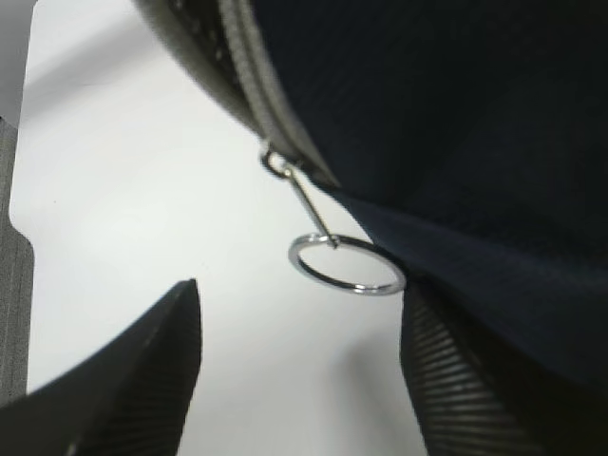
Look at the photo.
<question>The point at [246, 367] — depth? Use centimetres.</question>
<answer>19.5</answer>
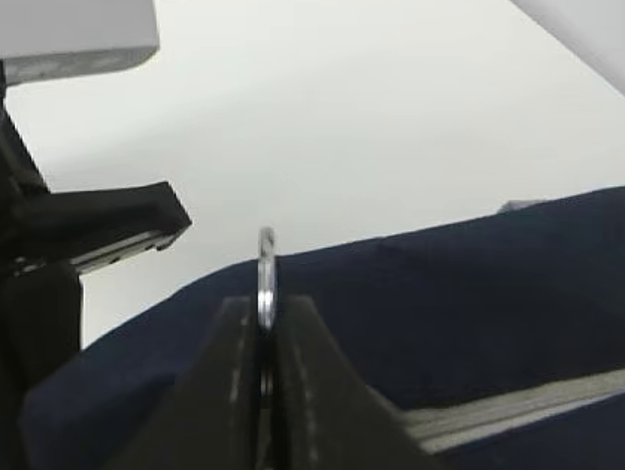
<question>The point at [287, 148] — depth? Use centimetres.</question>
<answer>58.9</answer>
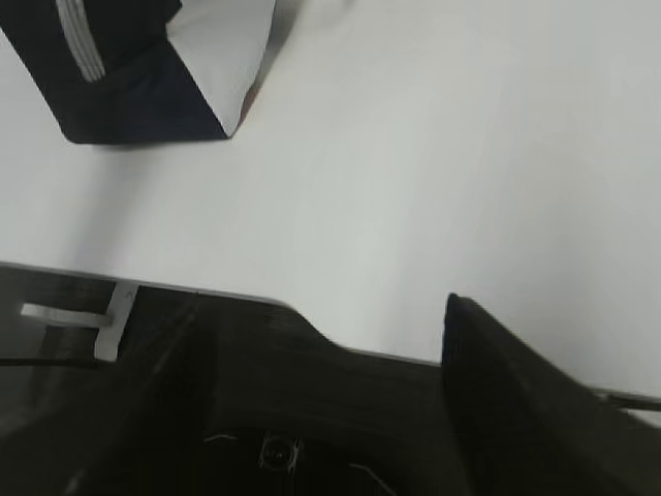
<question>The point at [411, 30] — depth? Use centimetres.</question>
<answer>42.9</answer>
